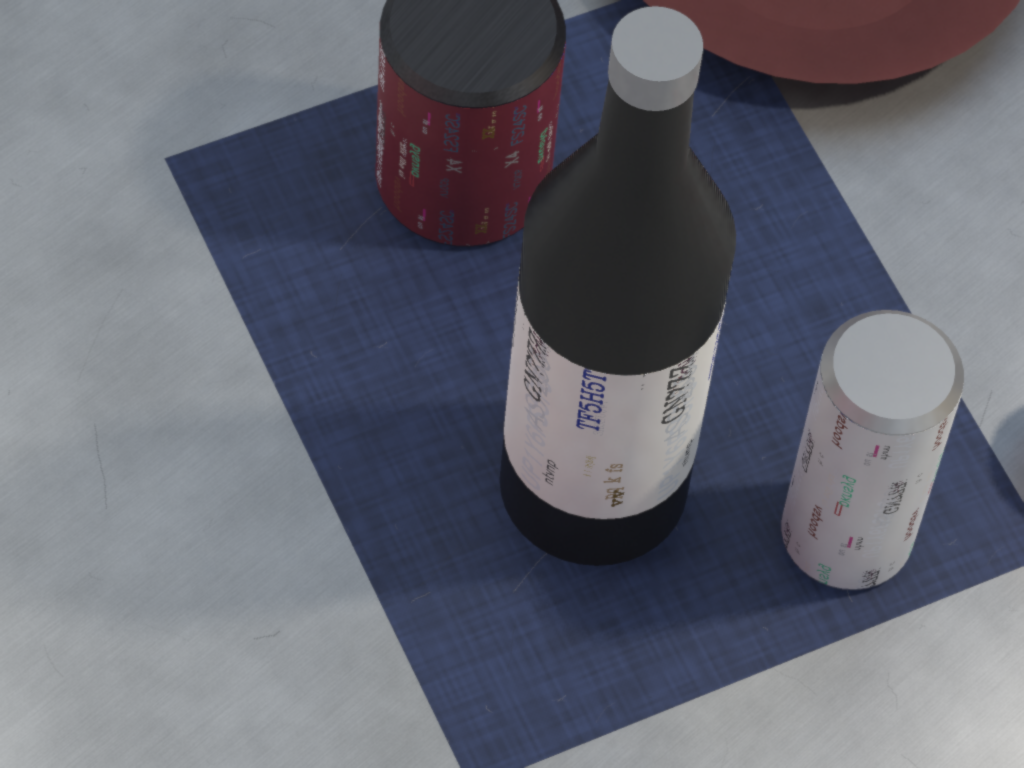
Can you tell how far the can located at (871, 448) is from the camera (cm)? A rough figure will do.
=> 129 centimetres
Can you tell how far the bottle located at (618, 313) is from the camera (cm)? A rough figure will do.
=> 123 centimetres
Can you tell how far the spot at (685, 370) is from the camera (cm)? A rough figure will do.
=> 127 centimetres
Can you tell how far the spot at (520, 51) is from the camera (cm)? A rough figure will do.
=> 138 centimetres
